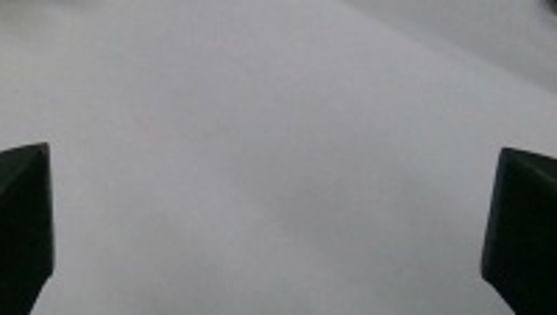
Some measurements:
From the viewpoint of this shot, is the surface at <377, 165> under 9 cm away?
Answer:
No.
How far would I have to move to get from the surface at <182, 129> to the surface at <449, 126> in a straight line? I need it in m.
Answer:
0.076
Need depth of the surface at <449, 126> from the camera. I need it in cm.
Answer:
17.5
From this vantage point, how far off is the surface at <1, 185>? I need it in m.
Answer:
0.076
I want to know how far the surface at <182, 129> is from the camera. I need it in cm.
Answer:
17.8
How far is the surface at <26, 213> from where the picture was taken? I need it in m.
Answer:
0.081
